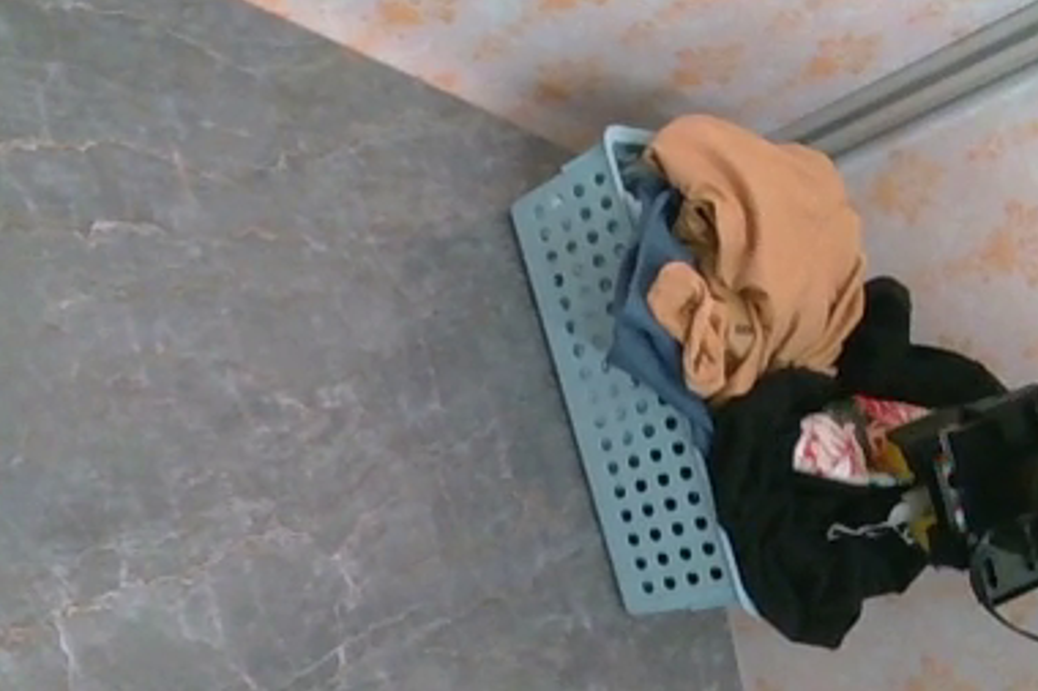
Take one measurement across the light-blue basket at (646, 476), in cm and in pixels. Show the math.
Actual span ≈ 27.2 cm
Edges: (576, 159), (673, 610)
Span in the image = √((673 − 576)² + (610 − 159)²) = 461 px
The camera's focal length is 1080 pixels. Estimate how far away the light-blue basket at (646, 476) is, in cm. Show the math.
Depth = focal length × actual span / span in the image = 1080 × 27.2 / 461 = 63.7 cm
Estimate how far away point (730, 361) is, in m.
0.586
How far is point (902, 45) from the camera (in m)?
0.711
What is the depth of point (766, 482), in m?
0.592
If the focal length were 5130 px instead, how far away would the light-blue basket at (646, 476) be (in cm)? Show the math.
Depth = focal length × actual span / span in the image = 5130 × 27.2 / 461 = 302.7 cm
